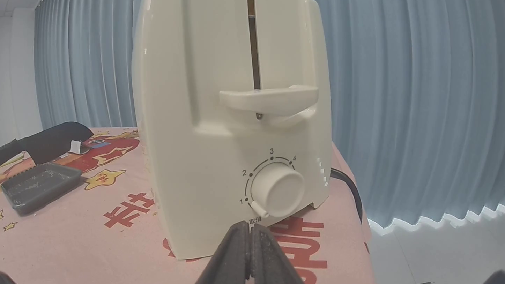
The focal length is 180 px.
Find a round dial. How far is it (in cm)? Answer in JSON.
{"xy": [277, 193], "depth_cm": 9.1}
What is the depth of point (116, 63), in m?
1.120
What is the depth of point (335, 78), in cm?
78.1
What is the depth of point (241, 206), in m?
0.095
